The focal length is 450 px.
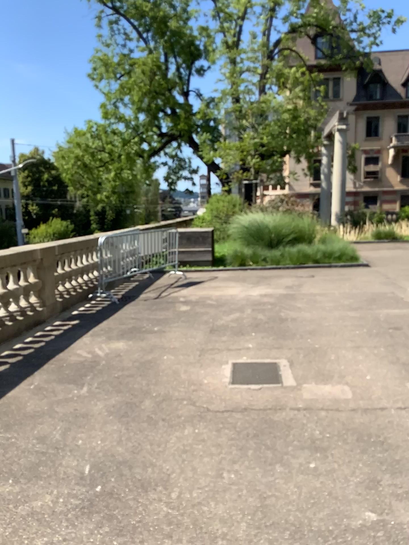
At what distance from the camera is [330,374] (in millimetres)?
3760

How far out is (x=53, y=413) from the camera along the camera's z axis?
340 centimetres

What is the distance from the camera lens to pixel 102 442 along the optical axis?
2.92 metres

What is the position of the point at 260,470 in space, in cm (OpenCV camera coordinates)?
(32, 115, 252)

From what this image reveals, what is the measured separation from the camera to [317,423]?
3.00 m

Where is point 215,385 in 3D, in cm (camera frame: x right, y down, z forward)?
(10, 100, 374)

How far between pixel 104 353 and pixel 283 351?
1.87 metres

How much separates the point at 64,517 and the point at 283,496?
1109mm

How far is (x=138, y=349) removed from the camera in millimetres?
4809

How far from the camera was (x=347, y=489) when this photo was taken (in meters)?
2.31

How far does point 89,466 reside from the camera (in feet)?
8.73

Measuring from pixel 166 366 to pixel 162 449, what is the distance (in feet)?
4.81

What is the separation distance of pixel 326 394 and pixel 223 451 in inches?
42.3

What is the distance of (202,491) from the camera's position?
2.36 m

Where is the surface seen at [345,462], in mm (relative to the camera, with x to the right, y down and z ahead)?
(807, 1116, 2547)

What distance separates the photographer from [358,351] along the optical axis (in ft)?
13.9
